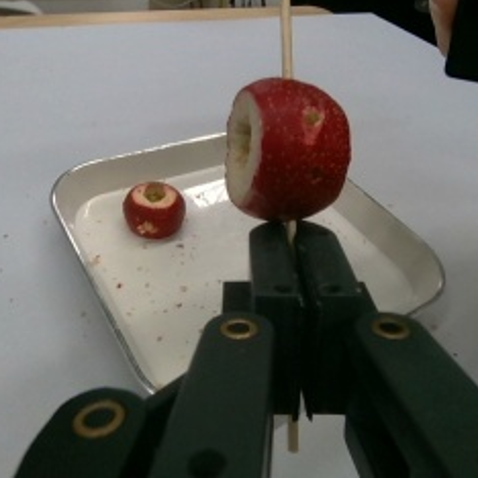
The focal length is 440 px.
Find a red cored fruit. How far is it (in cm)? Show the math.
Position in the image: (289, 133)
Edges: (288, 80), (288, 219)
Size in the image = 219 − 80 = 139 px
Actual size ≈ 2.7 cm
Depth = focal length × actual size ÷ size in the image = 440 × 2.7 ÷ 139 = 8.5 cm
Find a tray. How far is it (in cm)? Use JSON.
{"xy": [158, 278], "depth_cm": 19.7}
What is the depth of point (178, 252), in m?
0.21
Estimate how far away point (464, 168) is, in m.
0.32
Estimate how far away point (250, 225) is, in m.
0.23
